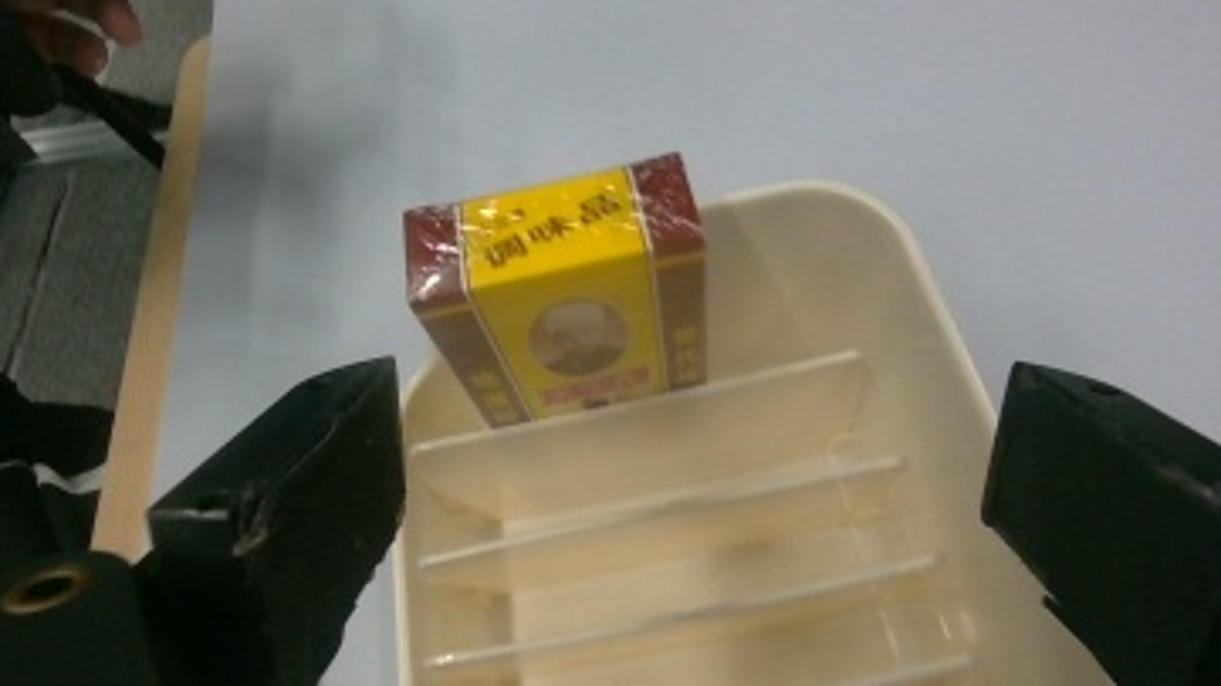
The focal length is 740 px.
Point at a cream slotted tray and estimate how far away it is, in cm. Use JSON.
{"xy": [735, 559], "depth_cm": 23.4}
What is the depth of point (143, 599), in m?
0.062
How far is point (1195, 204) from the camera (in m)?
0.280
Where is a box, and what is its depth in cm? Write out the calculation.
Location: (556, 268)
Edges: (428, 324), (703, 266)
Size in pixels = √((703 - 428)² + (324 - 266)²) = 281 px
Physical size ≈ 5.7 cm
Distance from the camera = focal length × physical size / size in pixels = 740 × 5.7 / 281 = 15.0 cm
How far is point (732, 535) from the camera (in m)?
0.226
